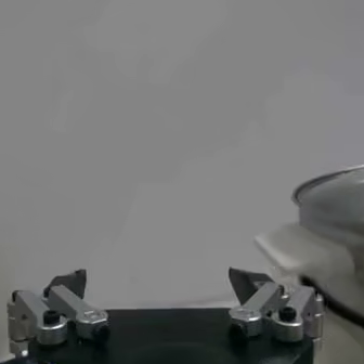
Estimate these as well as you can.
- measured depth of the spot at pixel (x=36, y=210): 0.563 m
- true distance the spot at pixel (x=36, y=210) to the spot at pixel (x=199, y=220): 0.271 m
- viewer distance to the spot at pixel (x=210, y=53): 0.579 m
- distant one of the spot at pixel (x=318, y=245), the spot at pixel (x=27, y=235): the spot at pixel (x=27, y=235)
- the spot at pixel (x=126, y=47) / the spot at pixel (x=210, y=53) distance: 0.134 m
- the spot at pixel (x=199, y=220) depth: 0.605 m
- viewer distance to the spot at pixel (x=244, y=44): 0.585 m
